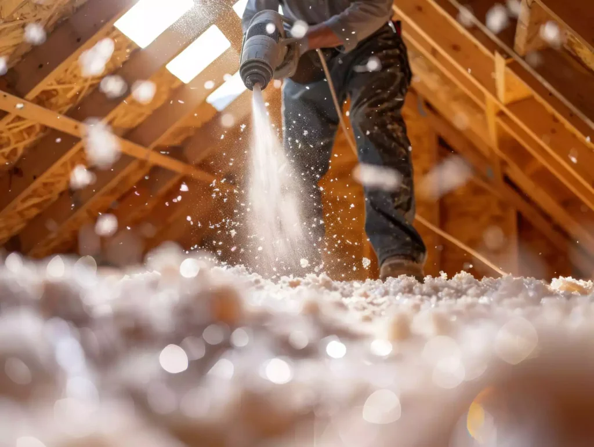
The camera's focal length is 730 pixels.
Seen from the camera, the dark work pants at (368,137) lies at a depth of 284 centimeters.
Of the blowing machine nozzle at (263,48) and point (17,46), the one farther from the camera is point (17,46).
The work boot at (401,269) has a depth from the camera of 263 centimeters.
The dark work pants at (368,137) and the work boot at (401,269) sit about 56 centimeters from each other.
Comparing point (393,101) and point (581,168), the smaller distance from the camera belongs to point (393,101).
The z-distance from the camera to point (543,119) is 389 centimeters.
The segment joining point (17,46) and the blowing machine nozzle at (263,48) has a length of 177 centimeters.
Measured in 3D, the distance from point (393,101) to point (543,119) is 134 centimeters.
